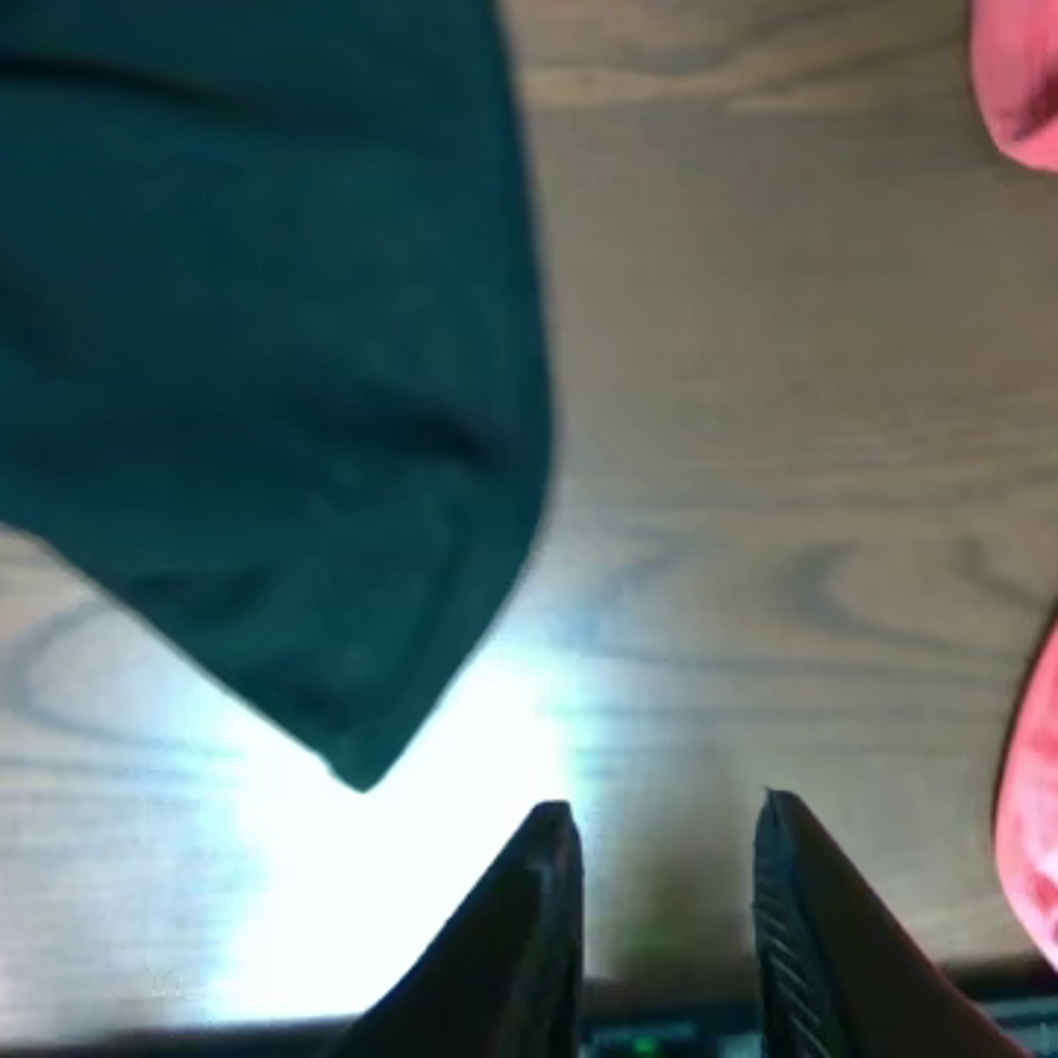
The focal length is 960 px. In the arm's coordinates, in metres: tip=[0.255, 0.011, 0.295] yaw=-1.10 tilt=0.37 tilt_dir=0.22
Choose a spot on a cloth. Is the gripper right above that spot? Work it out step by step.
Cloth: pixel (136, 289)
Spot straight below the gripper: (594, 555)
Gap right in the image ≈ -0.179 m
Gap up in the image ≈ 0.106 m
Image right, in the arm's axes = (cos(yaw), sin(yaw)) = (cos(-1.10), sin(-1.10)) = (0.454, -0.891)
Image up, in the arm's axes = (-sin(yaw), cos(yaw)) = (0.891, 0.454)
Move = gap right × image right + gap up × image up = -0.179 × (0.454, -0.891) + 0.106 × (0.891, 0.454) = (0.013, 0.208) m
Goal = tip + move = (0.255, 0.011) + (0.013, 0.208) = (0.268, 0.219) m
Distance to move = √(0.013² + 0.208²) = 0.208 m
Lined up (within 0.02 m)? 0.208 ≥ 0.02, so no
